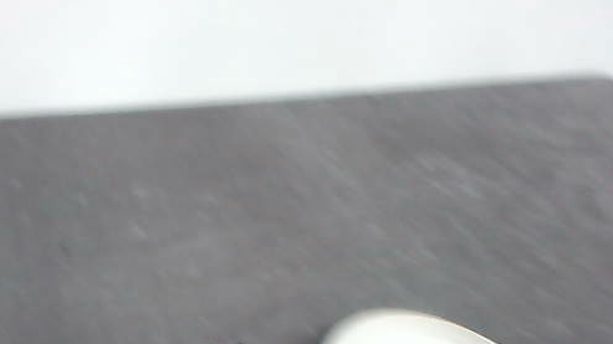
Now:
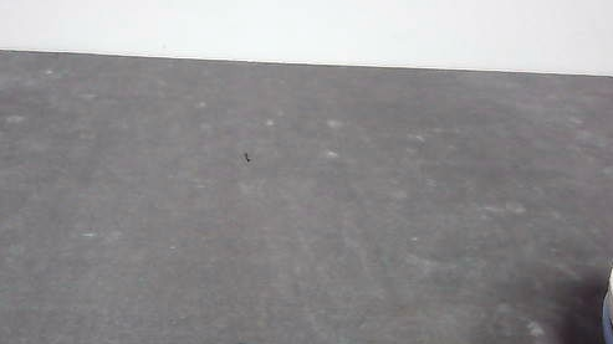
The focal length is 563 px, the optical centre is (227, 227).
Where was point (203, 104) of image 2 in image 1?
[15, 182]
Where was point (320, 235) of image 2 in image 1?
[124, 328]
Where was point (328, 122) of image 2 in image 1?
[131, 188]
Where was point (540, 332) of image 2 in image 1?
out of view
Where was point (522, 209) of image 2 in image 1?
[278, 267]
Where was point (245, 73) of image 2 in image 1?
[53, 132]
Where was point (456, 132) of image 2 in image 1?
[236, 185]
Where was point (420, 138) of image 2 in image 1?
[207, 197]
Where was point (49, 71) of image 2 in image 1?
out of view
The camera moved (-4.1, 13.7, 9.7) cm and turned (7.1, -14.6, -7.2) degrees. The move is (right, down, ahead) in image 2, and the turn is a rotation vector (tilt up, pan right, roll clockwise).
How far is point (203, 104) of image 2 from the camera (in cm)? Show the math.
In image 1: (15, 182)
Lens distortion: small
Corrected for the turn = (15, 182) rotated by (-7.1, 14.6, 7.2) degrees = (170, 237)
Disparity in y = 237 − 104 = 133 px
Pixels from centre = 237 − 227 = 10 px
Depth = (focal length × move down − pixels from centre × move ahead) / disparity = (563 × 13.7 − 10 × 9.7) / 133 = (7713.1 − 97) / 133 = 7616.1 / 133 = 57.3 cm
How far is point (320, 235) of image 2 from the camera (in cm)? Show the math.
In image 1: (124, 328)
Lens distortion: small
Corrected for the turn = (124, 328) rotated by (-7.1, 14.6, 7.2) degrees = (251, 395)
Disparity in y = 395 − 235 = 160 px
Pixels from centre = 395 − 227 = 168 px
Depth = (focal length × move down − pixels from centre × move ahead) / disparity = (563 × 13.7 − 168 × 9.7) / 160 = (7713.1 − 1629.6) / 160 = 6083.5 / 160 = 38.0 cm
